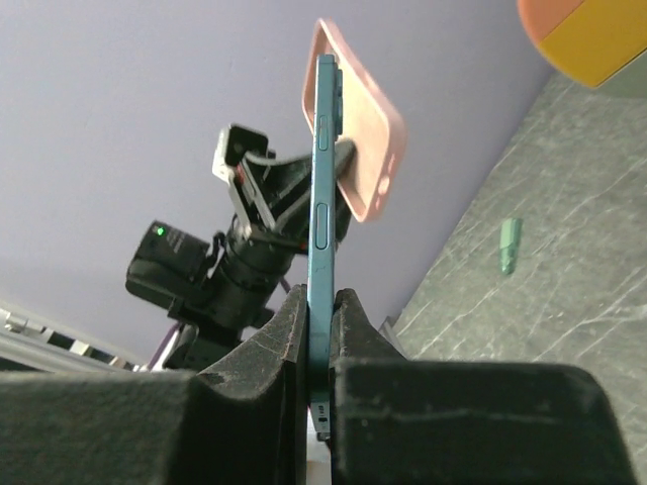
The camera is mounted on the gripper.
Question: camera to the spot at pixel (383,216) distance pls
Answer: 76.9 cm.

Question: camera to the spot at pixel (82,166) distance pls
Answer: 72.2 cm.

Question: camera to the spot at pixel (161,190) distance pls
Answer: 74.2 cm.

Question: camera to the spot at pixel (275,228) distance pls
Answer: 31.5 cm.

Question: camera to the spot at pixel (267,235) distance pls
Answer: 32.6 cm.

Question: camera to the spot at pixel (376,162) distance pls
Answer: 25.8 cm.

